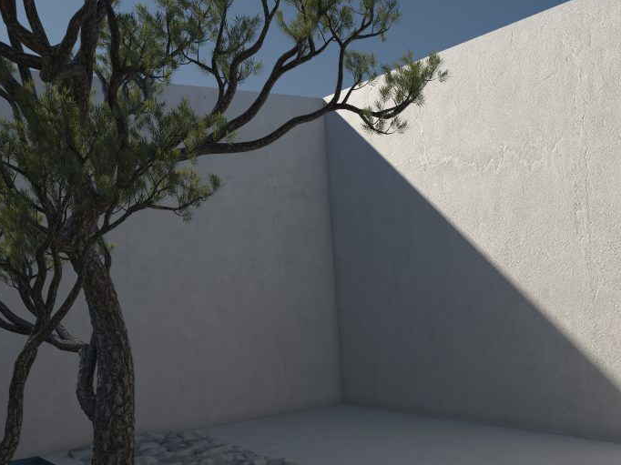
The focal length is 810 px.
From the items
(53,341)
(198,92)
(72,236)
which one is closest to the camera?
(72,236)

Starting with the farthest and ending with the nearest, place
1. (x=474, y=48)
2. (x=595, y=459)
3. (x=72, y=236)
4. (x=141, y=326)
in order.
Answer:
(x=141, y=326), (x=474, y=48), (x=595, y=459), (x=72, y=236)

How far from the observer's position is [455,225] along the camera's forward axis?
5989 millimetres

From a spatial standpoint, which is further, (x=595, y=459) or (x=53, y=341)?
(x=595, y=459)

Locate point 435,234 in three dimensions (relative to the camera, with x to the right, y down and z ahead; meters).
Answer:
(0.96, 0.01, 6.17)

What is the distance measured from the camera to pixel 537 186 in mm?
5345

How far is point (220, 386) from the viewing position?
21.5 ft

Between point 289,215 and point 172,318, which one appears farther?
point 289,215

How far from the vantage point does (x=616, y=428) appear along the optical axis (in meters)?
4.81

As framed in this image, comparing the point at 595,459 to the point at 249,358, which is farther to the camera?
the point at 249,358

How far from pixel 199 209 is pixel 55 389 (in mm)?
1800

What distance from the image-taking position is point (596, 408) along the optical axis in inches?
194

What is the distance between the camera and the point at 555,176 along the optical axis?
17.1 feet

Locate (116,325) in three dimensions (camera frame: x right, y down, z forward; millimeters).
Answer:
(-757, 363, 3150)

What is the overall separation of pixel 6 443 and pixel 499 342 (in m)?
3.72

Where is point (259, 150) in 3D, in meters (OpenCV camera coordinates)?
(-0.43, -0.69, 6.97)

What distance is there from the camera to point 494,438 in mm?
5180

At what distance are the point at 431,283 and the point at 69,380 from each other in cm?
281

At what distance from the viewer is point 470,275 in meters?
5.86

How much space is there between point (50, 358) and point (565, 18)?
4196 millimetres

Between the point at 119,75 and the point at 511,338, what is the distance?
3.67 meters

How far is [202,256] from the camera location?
21.6 feet

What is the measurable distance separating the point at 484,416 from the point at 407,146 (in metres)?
2.18
